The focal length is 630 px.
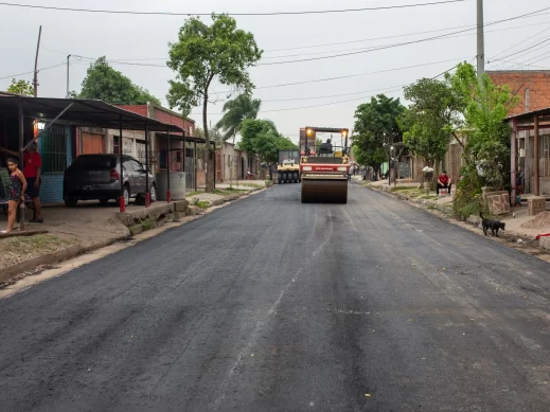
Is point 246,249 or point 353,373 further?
point 246,249

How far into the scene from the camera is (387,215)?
2010cm

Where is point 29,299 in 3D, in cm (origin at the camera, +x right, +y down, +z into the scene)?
(-295, 112, 779)

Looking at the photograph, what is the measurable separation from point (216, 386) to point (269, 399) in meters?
0.48

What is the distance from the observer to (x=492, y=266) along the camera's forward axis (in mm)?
9841

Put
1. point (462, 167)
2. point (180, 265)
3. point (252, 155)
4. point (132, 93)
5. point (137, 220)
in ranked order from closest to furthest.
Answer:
point (180, 265) < point (137, 220) < point (462, 167) < point (132, 93) < point (252, 155)

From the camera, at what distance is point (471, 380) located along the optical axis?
4.50 metres

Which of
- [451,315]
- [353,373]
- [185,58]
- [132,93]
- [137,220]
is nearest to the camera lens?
[353,373]

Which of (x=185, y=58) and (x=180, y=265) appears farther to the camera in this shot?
(x=185, y=58)

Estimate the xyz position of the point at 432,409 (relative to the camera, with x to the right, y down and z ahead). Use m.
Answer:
(1.02, 1.31, 3.99)

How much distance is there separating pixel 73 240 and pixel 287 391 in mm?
9038

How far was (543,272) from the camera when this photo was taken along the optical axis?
9352 millimetres

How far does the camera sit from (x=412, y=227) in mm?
16353

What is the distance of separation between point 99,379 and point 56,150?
19.0m

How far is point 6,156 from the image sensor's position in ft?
58.0

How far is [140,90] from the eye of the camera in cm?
6311

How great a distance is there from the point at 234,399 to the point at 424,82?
997 inches

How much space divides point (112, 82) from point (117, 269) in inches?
1981

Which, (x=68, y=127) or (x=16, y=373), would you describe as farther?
(x=68, y=127)

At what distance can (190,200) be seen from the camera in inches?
1052

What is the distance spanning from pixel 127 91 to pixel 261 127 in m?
15.7

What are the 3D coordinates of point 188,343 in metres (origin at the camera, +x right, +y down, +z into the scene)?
(-0.76, 1.21, 5.59)

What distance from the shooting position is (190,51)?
3097cm
